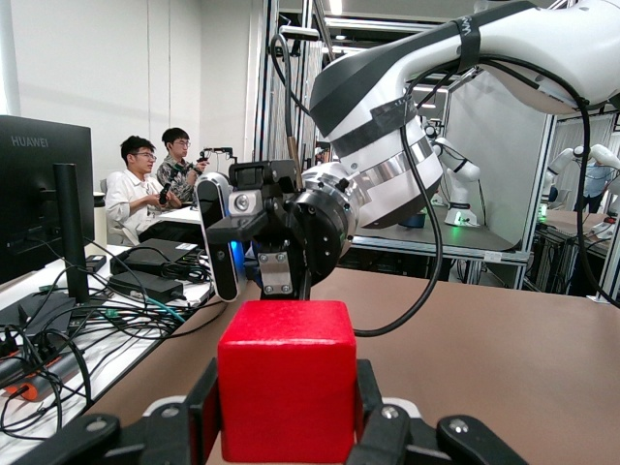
Say the depth of the point at x=296, y=170. In inches, please.
=> 13.4
Depth reading at the point at x=363, y=426 (inches)?
=> 4.8
How far does the camera sit from the point at x=573, y=343 (inches)?
=> 35.8
Figure out whether the point at x=451, y=307 or the point at x=443, y=365 is nearer the camera.
=> point at x=443, y=365
Range to the point at x=395, y=52 (inches)?
=> 13.9
how far away is the point at x=443, y=365 from the point at x=363, y=426
In inches, please.
=> 28.0
Give me the range from the camera to the point at x=316, y=321. In inches, please.
=> 6.1
Could you work out the distance between the point at x=451, y=307 and the point at x=296, y=170 (inches)?
=> 34.7
